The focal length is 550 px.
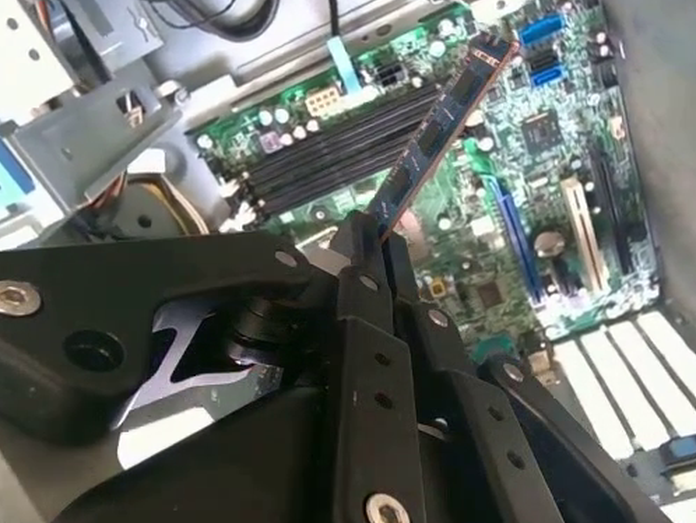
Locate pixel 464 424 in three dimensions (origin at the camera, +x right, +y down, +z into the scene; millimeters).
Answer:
(18, 25, 85)

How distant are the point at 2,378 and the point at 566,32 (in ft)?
1.074

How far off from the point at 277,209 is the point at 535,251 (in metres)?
0.175

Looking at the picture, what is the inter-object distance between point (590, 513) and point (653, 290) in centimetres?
34.9

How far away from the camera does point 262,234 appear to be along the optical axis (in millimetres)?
115

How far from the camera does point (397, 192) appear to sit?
0.507 feet

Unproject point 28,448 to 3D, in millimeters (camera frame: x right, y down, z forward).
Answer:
(-38, 22, 65)

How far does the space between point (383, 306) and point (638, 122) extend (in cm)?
28.3

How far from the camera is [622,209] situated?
1.176 feet

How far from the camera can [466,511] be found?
0.076m

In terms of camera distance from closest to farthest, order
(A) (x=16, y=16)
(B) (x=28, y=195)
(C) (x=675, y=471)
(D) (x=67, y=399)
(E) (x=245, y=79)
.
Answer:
(D) (x=67, y=399)
(A) (x=16, y=16)
(B) (x=28, y=195)
(C) (x=675, y=471)
(E) (x=245, y=79)

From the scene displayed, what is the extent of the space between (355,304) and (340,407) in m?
0.034

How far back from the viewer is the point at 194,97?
334 millimetres

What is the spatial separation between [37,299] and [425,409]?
6.4cm

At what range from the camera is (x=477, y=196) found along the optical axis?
0.357 metres

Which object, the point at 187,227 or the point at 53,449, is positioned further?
the point at 187,227

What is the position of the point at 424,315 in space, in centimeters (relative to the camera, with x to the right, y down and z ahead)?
(1.7, 1.2, 12.0)

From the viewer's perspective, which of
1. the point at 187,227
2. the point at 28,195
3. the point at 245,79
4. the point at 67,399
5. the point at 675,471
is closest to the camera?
the point at 67,399

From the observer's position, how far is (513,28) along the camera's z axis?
308 millimetres

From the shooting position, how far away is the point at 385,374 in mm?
87

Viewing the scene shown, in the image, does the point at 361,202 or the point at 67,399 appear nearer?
the point at 67,399

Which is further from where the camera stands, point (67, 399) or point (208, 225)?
point (208, 225)

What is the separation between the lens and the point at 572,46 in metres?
0.313
